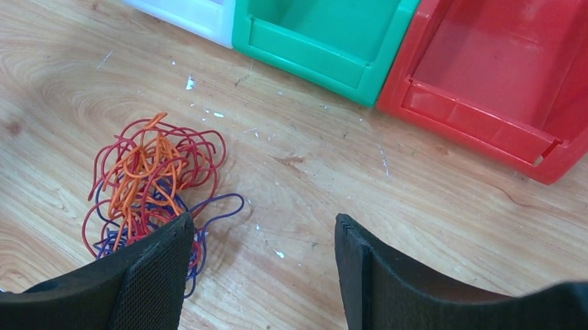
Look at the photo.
Prompt: If the image were rotated by two quarter turns, would the white bin seen at (193, 4) sit on the left or right?
Response: right

Prompt: If a spotlight crossed the photo starting at the left edge, would it light the white bin seen at (193, 4) before or after lighting the centre?
Response: before

